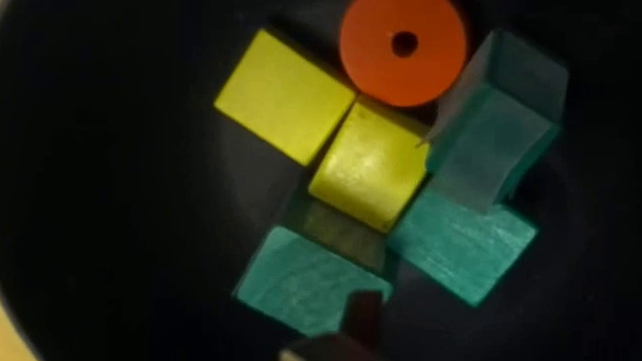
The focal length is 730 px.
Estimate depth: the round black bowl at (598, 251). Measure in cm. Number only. 19.8
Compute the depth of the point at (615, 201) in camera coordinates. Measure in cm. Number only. 19.1
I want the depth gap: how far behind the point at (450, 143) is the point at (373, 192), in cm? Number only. 2.7
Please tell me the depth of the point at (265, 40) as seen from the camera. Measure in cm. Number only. 20.1
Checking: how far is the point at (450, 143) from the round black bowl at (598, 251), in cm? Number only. 5.9
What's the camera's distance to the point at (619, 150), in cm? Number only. 18.5
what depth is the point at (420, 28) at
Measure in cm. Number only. 19.6
